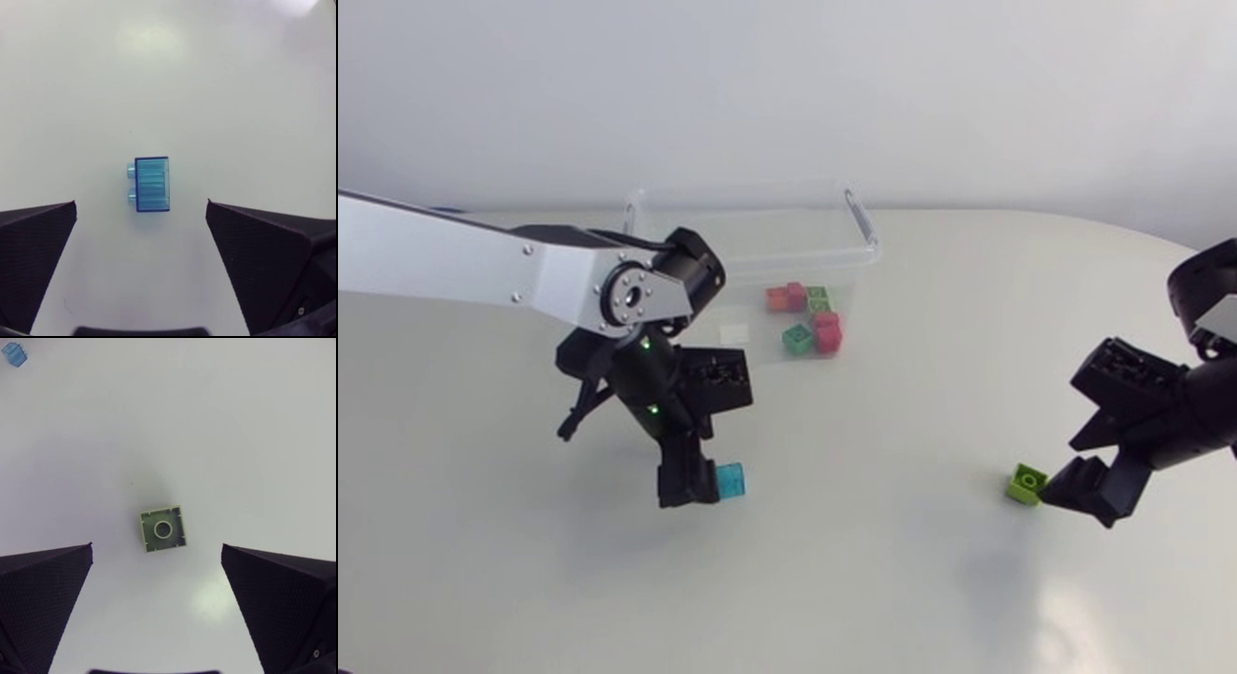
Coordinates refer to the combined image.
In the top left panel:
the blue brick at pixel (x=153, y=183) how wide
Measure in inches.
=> 0.7 in
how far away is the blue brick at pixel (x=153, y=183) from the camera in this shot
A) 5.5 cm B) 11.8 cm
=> B
